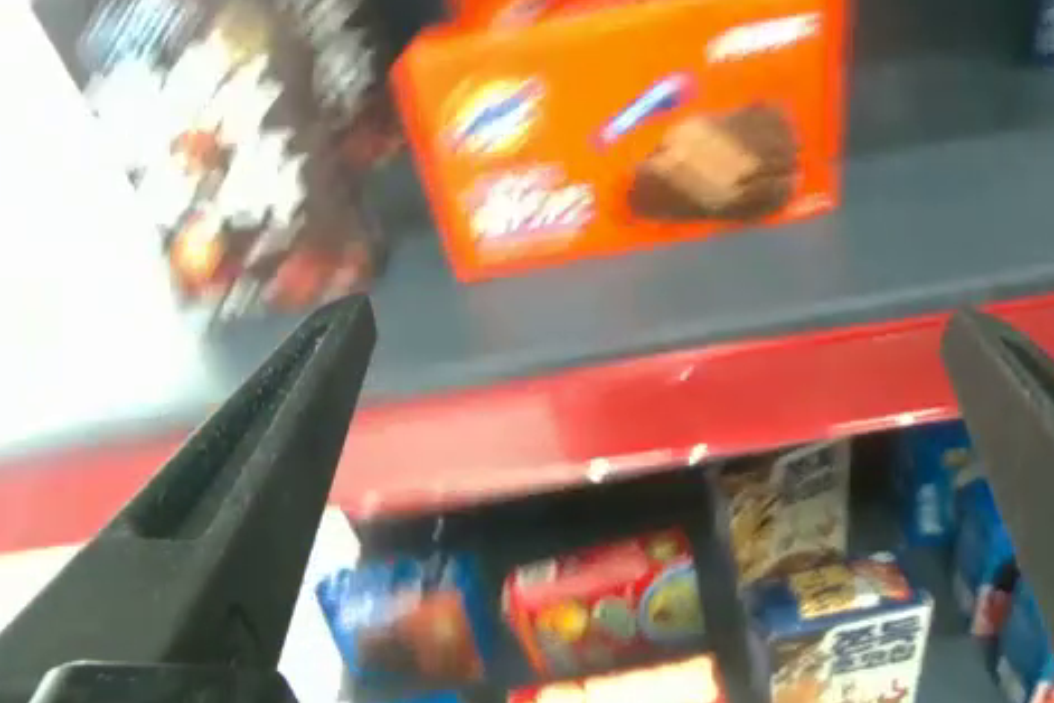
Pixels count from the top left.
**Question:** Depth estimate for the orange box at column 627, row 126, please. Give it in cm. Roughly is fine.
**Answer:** about 31 cm

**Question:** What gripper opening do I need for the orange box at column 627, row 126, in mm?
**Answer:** about 103 mm

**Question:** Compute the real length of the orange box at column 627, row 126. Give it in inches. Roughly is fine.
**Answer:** about 7 in

